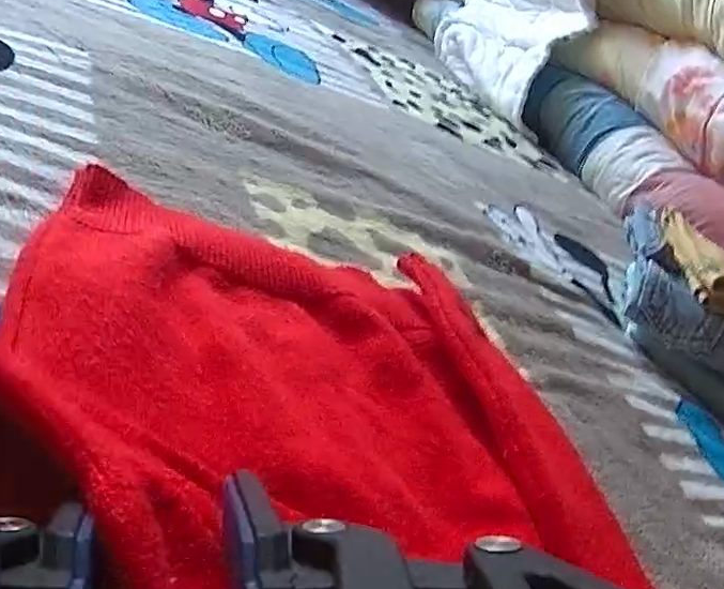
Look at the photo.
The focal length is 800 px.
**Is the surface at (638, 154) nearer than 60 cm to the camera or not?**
No.

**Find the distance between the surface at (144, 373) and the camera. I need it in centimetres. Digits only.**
22.6

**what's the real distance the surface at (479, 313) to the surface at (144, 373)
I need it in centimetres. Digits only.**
25.3

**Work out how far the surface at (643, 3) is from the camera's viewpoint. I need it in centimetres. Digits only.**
95.9

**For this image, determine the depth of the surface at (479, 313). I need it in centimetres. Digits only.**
44.3

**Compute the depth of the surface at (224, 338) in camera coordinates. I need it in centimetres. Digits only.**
26.5

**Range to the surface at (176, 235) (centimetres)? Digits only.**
30.4

